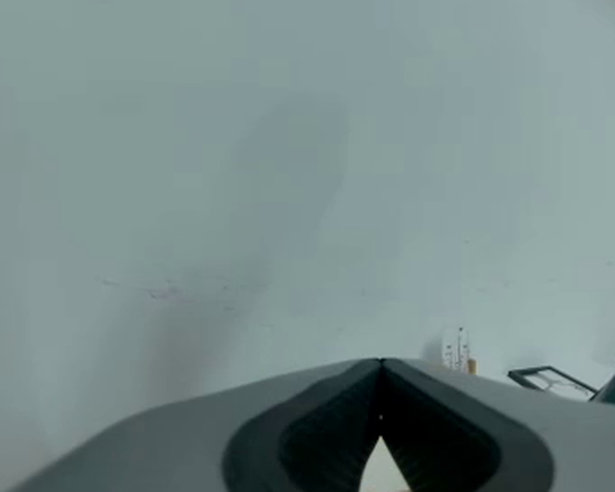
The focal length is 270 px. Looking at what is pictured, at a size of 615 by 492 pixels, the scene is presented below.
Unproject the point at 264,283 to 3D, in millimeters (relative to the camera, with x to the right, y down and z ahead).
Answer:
(-79, 68, 502)

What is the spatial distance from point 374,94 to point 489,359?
61.7cm

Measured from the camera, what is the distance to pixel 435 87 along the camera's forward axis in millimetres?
449

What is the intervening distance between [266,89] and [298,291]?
375 millimetres

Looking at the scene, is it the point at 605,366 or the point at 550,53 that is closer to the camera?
the point at 550,53

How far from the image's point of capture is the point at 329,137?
1.545 ft

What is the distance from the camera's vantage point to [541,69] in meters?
0.427

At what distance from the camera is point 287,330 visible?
510 mm

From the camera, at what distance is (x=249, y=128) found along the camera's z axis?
0.475 metres

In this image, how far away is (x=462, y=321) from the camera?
49.0 cm

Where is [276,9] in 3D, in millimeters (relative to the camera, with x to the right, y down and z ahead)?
(-86, -464, 447)

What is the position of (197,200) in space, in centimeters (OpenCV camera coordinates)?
(-19.9, -7.8, 49.0)

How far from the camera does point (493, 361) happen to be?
496mm

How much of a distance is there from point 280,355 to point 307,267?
0.180 meters

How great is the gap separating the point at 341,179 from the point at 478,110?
329mm

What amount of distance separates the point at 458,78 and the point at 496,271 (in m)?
0.422

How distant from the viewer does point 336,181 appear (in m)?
0.478

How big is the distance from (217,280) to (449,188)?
469mm

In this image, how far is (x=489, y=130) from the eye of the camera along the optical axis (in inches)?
17.75
